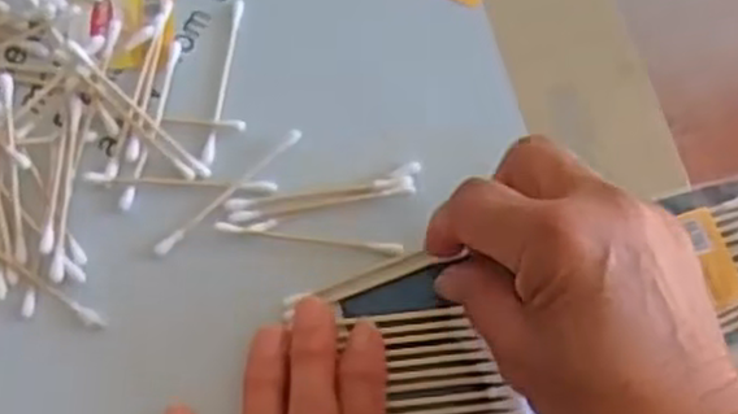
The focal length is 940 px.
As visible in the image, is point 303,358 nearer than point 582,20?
Yes

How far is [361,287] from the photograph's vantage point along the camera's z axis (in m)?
0.359

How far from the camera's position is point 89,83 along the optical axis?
1.233ft

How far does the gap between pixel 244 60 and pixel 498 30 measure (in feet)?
0.350

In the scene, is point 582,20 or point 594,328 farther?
point 582,20

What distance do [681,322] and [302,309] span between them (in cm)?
14.0

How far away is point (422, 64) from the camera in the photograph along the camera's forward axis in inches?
15.41

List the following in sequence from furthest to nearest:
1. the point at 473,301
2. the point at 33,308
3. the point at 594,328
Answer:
the point at 33,308 → the point at 473,301 → the point at 594,328

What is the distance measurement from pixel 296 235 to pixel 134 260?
62mm

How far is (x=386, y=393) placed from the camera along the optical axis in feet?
1.144

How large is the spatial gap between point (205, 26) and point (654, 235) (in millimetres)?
205

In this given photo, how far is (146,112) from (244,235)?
0.063 meters

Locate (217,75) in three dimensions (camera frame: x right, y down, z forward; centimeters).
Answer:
(-6.1, -5.4, 38.5)

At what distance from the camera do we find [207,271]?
1.195ft

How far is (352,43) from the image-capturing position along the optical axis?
39.3cm

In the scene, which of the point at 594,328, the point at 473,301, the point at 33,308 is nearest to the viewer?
the point at 594,328

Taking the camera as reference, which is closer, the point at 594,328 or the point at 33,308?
the point at 594,328

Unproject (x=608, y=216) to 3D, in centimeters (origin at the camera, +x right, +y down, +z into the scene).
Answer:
(7.3, 0.3, 28.4)

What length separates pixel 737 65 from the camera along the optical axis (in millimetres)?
903

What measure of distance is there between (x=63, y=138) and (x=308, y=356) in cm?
13.1

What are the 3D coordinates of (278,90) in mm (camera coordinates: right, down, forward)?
(-37, -48, 384)

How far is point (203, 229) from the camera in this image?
368 mm

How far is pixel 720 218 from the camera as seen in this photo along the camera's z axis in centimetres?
36.1
